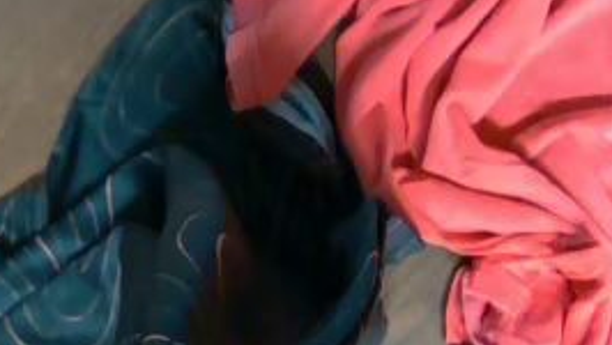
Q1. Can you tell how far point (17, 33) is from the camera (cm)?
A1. 44.0 centimetres

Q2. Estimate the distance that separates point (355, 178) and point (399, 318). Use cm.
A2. 7.8 centimetres

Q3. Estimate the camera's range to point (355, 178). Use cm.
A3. 40.6 centimetres

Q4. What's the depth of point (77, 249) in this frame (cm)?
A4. 40.8 centimetres

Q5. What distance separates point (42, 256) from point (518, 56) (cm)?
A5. 27.5 centimetres

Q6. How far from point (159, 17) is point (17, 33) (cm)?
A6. 9.2 centimetres

